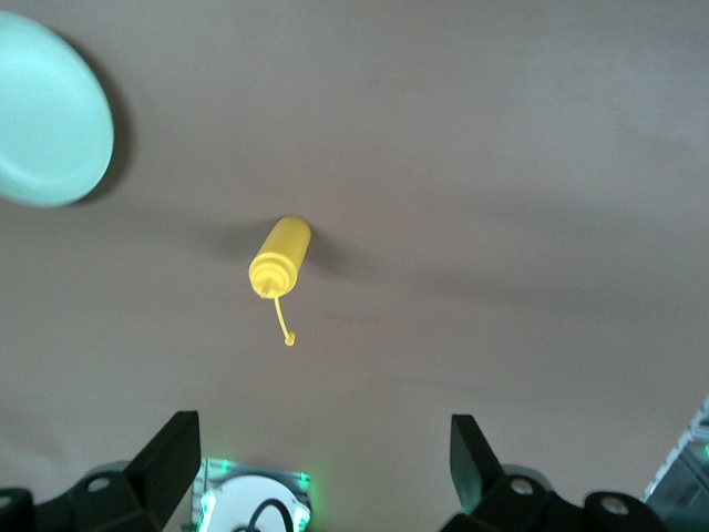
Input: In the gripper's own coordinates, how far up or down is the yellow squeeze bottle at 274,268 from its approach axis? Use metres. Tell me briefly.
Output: Move 0.029 m up.
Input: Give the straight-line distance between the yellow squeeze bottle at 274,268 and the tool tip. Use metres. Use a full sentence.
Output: The gap from the gripper tips to the yellow squeeze bottle at 274,268 is around 0.268 m.
